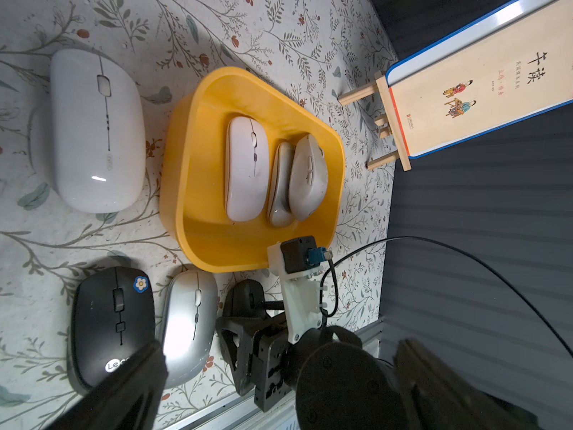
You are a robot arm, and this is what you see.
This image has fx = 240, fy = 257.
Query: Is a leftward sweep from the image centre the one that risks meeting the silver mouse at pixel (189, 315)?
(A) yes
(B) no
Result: (A)
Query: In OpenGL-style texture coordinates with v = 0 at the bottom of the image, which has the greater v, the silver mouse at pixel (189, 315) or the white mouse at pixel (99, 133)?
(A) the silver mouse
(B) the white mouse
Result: (B)
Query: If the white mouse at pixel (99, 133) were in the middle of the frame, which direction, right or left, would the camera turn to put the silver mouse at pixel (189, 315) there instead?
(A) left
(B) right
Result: (B)
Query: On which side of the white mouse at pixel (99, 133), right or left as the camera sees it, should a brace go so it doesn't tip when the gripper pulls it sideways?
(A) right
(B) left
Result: (A)
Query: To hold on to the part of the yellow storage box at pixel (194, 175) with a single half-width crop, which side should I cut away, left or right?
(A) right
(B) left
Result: (A)
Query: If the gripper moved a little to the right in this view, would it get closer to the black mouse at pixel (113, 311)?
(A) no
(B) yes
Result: (A)
